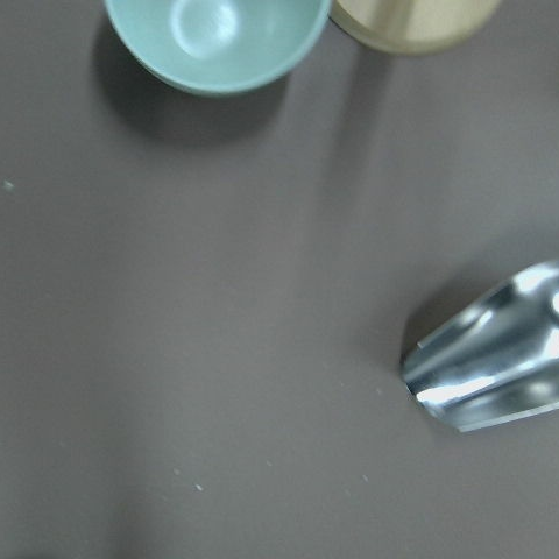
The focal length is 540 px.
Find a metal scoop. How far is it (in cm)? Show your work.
Pixel: (497, 366)
Edges: (482, 296), (514, 419)
Span in pixels = √((514 - 482)² + (419 - 296)²) = 127 px
Real span ≈ 9.1 cm
Depth = focal length × real span / span in pixels = 540 × 9.1 / 127 = 38.7 cm
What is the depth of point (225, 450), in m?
0.376
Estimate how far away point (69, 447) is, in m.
0.368
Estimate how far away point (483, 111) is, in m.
0.387
